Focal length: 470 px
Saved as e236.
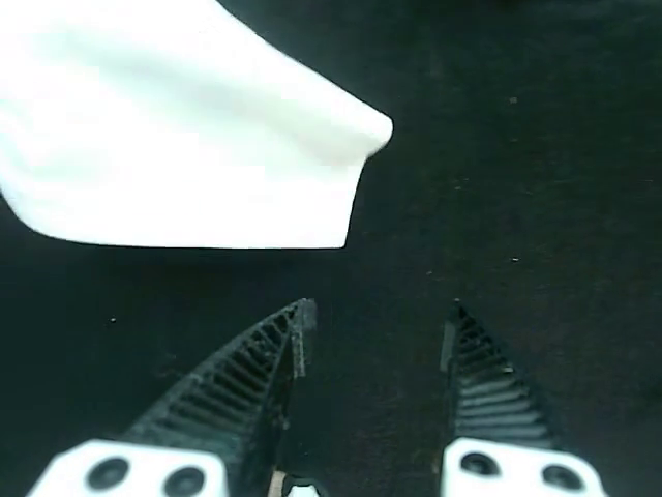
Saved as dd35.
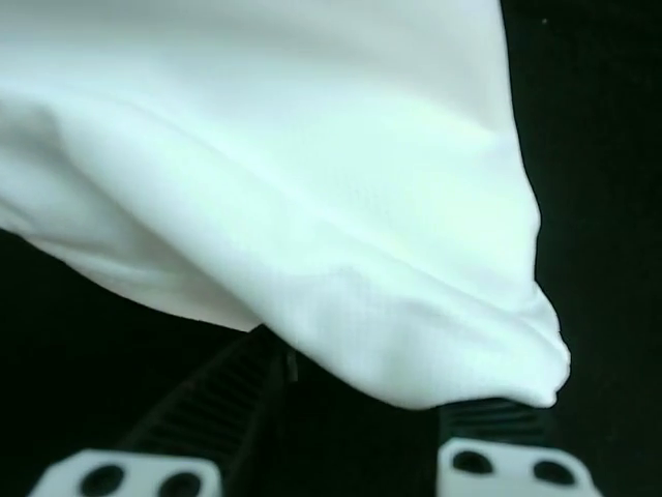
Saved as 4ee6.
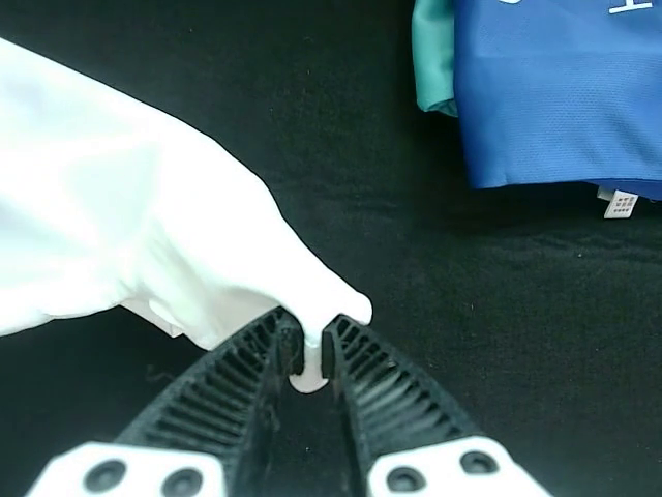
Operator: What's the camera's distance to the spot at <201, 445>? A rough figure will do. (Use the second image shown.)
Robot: 8 centimetres
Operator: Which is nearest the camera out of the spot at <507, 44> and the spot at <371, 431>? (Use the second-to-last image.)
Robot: The spot at <507, 44>
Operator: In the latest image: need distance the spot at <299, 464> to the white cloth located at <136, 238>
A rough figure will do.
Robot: 13 centimetres
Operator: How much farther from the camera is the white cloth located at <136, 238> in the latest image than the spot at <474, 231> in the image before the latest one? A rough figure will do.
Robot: 5 centimetres
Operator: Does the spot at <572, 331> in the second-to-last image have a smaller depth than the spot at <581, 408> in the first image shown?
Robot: Yep
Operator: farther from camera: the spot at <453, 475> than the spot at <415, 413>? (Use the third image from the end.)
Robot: Nope
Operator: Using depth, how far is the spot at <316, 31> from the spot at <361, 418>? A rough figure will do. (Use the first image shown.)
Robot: 16 centimetres
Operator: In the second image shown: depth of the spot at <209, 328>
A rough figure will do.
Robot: 13 centimetres
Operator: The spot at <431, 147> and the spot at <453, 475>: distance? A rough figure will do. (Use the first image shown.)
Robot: 13 centimetres
